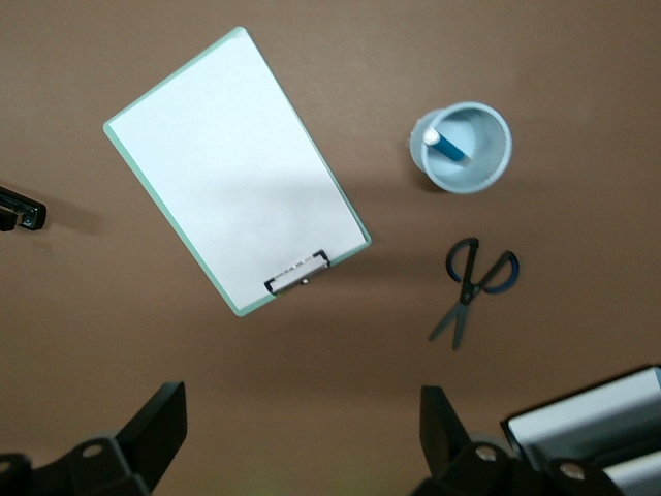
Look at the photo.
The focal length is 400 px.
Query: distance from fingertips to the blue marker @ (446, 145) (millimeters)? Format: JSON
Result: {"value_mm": 326}
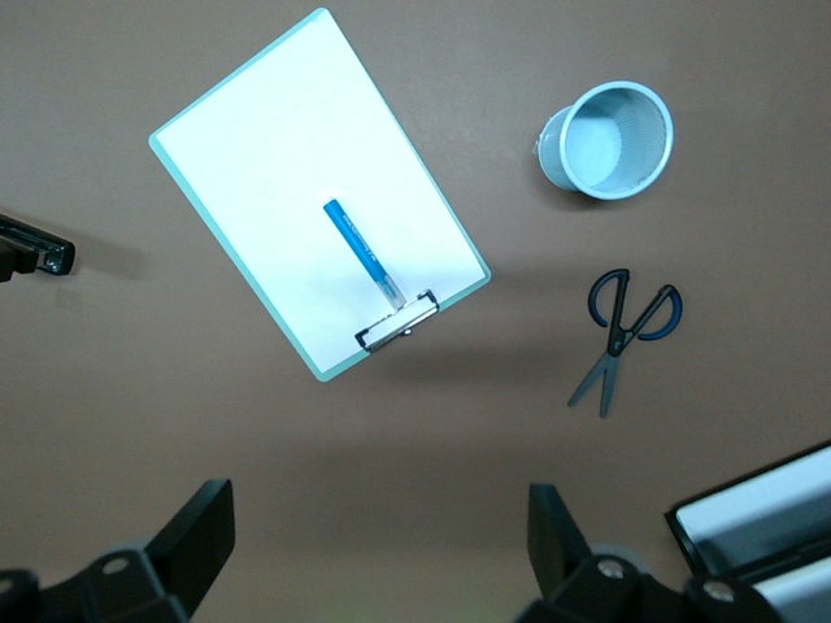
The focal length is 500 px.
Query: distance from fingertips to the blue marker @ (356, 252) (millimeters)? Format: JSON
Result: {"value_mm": 371}
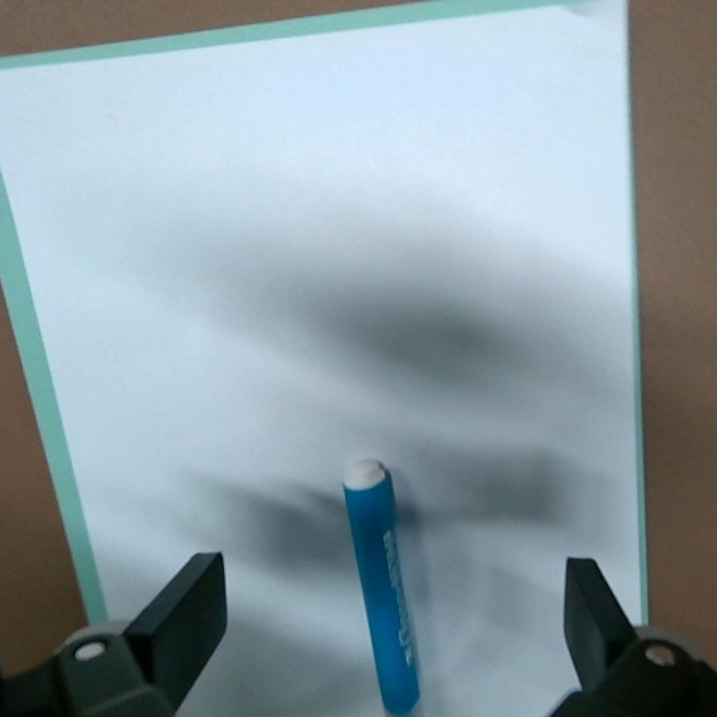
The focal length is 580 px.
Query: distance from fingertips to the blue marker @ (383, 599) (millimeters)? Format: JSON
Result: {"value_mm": 54}
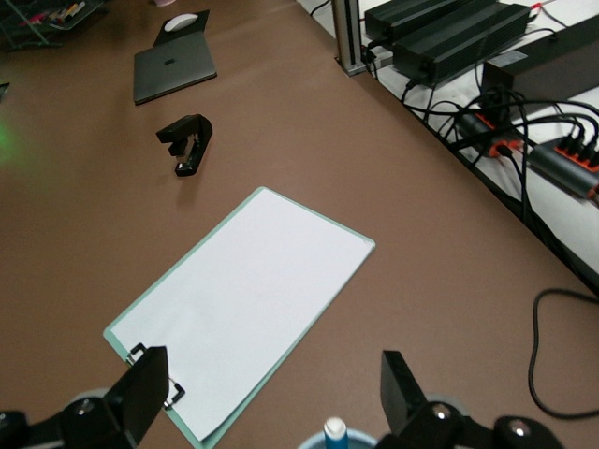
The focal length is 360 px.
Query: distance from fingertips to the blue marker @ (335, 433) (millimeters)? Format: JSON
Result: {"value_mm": 115}
